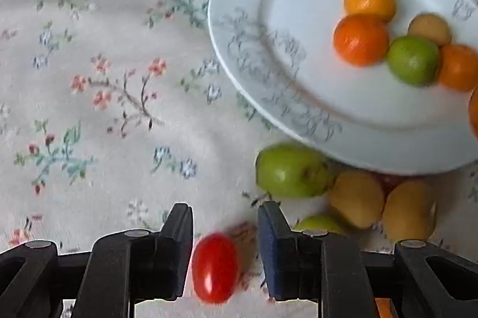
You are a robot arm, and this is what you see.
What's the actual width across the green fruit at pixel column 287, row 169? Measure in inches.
~1.0 inches
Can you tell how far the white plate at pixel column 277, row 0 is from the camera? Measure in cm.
~28.8 centimetres
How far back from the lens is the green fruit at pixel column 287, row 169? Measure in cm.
~20.1 centimetres
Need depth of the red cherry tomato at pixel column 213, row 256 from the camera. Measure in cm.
~18.1 centimetres
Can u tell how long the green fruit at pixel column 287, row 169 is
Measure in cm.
~3.5 centimetres
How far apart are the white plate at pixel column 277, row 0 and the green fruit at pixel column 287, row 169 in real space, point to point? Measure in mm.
~131 millimetres
